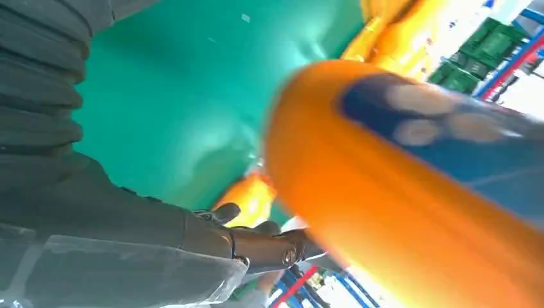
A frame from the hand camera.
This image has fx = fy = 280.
| sensor-to-surface at (140, 26) distance (inches) | 7 |
| camera-nearest of the surface at (160, 172) and the surface at (149, 79) | surface at (149, 79) |
| 3D distance between the surface at (127, 93) and the surface at (507, 47) (inches) | 120 |
